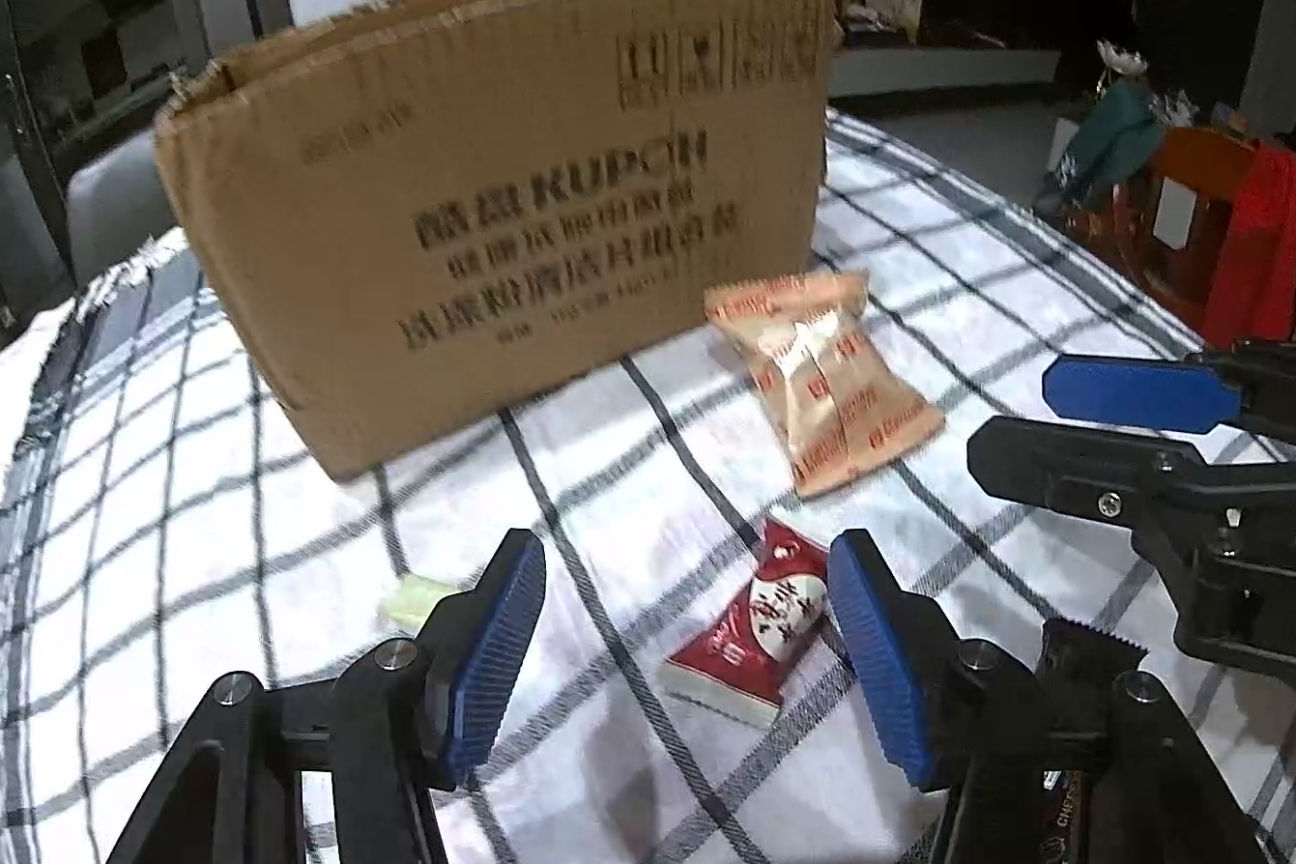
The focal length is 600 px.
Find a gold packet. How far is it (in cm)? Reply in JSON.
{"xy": [840, 409], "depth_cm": 19.6}
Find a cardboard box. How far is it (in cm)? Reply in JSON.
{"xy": [443, 200], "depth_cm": 15.6}
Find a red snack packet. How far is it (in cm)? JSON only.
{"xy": [733, 671], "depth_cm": 14.3}
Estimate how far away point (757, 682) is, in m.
0.143
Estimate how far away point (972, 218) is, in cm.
32.6
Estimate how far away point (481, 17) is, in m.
0.126
